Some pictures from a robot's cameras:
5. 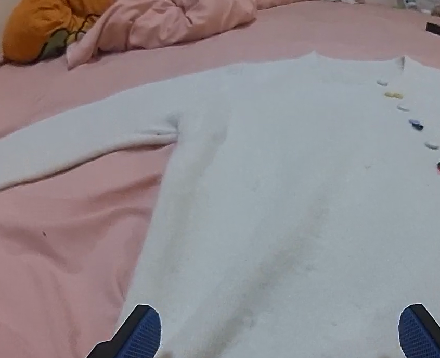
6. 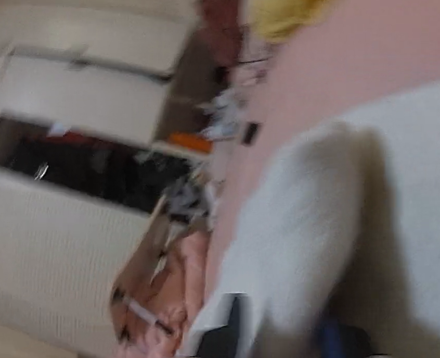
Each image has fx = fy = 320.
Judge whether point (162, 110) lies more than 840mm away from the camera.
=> yes
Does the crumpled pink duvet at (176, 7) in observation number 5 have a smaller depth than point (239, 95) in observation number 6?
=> yes
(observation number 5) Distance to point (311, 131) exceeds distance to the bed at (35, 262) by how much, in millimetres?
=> 97mm
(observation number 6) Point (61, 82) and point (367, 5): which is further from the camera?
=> point (61, 82)
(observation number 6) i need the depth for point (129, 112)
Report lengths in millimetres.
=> 1531mm
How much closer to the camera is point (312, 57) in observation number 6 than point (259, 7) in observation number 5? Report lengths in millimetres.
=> 578mm
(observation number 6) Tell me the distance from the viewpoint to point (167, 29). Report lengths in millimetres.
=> 1509mm
